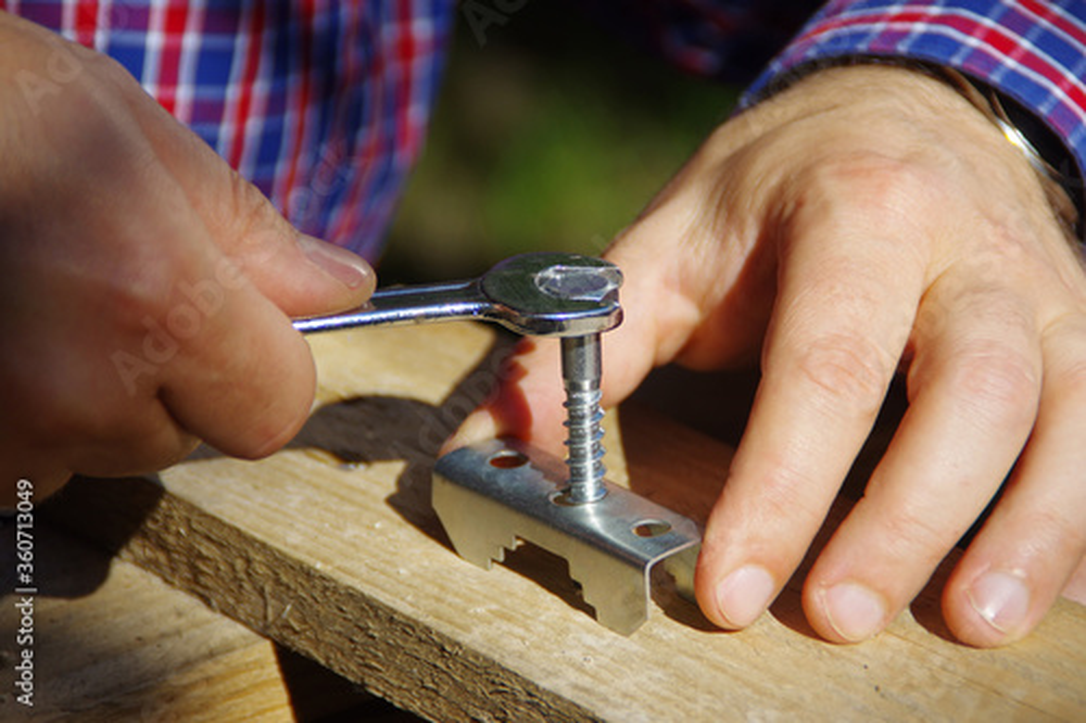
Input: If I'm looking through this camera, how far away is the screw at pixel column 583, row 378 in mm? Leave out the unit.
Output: 341
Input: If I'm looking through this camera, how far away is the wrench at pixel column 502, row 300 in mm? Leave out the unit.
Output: 337
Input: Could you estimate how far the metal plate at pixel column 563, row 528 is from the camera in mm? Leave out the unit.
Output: 334
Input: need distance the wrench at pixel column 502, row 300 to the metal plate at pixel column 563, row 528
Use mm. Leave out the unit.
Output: 45
